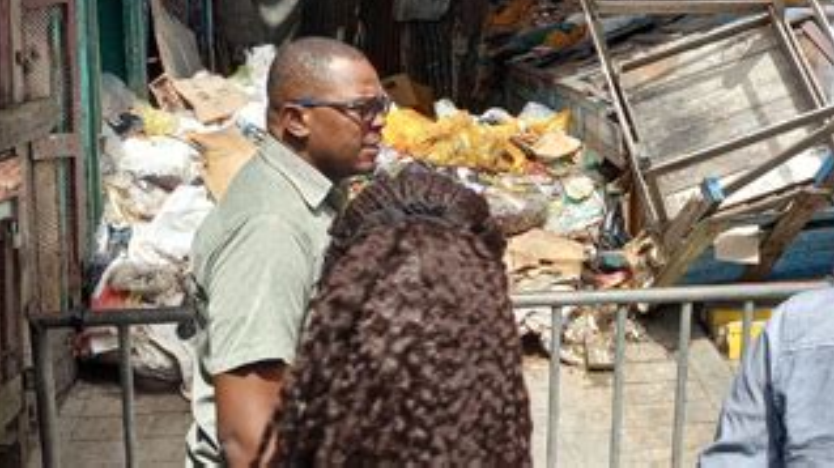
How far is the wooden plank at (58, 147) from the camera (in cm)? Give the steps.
Edge pixels: (30, 150), (80, 144)
Actual span ≈ 28.5 cm
Span in pixels = sqrt((80 - 30)^2 + (150 - 144)^2) = 50 px
Focal length ≈ 1060 px
Depth = focal length * actual span / span in pixels = 1060 * 28.5 / 50 = 604.2 cm
